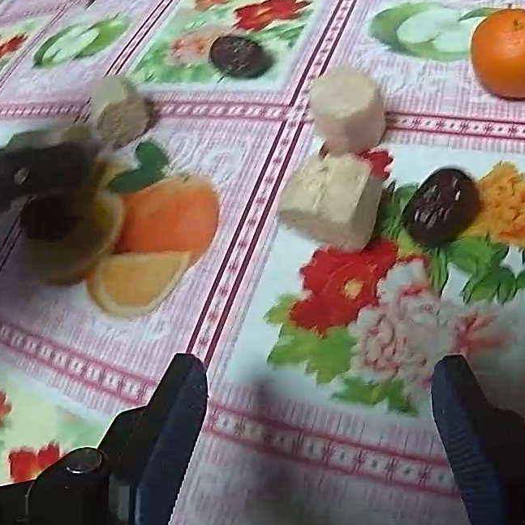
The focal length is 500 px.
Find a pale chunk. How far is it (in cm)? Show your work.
Position in the image: (333, 195)
Edges: (285, 186), (377, 211)
Apparent span = √((377 − 285)² + (211 − 186)²) = 95 px
Actual span ≈ 2.9 cm
Distance = focal length × actual span / apparent span = 500 × 2.9 / 95 = 15.3 cm
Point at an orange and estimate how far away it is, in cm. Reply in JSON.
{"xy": [518, 53], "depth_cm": 15.9}
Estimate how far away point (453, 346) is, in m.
0.138
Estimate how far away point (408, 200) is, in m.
0.169
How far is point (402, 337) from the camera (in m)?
0.144
